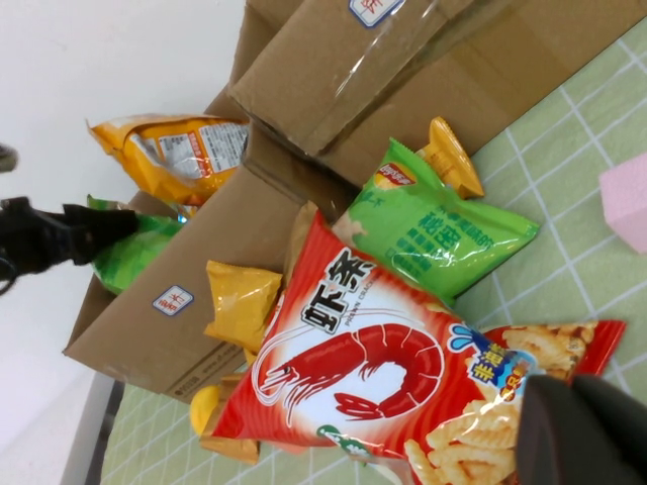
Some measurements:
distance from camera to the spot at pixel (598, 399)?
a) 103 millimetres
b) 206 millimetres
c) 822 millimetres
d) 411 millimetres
a) 103 millimetres

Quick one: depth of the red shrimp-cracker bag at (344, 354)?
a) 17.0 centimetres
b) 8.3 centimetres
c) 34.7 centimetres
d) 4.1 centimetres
c) 34.7 centimetres

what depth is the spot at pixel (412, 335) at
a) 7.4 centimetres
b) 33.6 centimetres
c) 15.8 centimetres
b) 33.6 centimetres

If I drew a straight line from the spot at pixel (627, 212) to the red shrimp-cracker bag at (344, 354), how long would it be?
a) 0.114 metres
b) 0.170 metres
b) 0.170 metres

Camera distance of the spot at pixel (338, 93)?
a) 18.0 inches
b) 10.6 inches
a) 18.0 inches

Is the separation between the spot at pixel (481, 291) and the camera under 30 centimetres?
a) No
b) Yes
a) No

